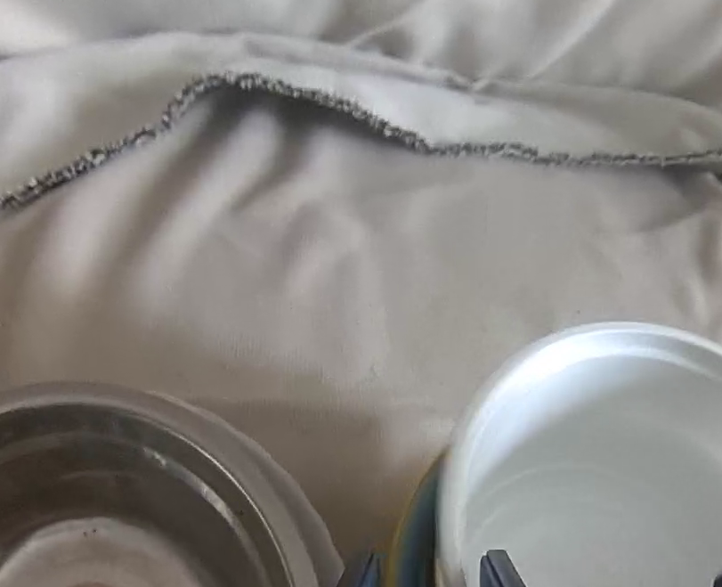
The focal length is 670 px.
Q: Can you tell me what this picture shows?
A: A metal bowl and a white bowl sit on wrinkled beige fabric with a dark stitched edge, with the tips of a gripper just visible at the bottom.
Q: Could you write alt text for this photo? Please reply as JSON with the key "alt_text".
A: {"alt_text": "Close view of a metal bowl and a white bowl on creased beige cloth with a dark stitched edge"}
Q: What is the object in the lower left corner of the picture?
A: A shiny metal bowl
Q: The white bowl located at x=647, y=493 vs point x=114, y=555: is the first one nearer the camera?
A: Yes.
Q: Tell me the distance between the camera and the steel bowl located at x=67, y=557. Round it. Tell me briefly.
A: Roughly 0.23m.
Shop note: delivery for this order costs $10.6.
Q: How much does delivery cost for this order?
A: Delivery costs $10.6.
